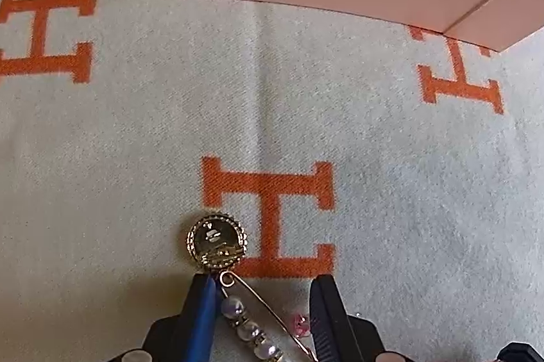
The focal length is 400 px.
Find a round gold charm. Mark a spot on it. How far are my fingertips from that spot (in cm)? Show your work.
Where the fingertips would meet: at (256, 291), depth ≈ 13.1 cm
Round gold charm: at (218, 241), depth ≈ 12.2 cm
Ahead = object depth - fingertip depth = 12.2 - 13.1 = -0.9 cm
Right of the fingertips ≈ -1.2 cm
Down from the fingertips ≈ -1.8 cm
Distance = √(ahead² + right² + down²) = √((-0.9)² + (-1.2)² + (-1.8)²) = 2.3 cm
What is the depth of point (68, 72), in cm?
12.0
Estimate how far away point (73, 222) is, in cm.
11.6
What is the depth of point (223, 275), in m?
0.12
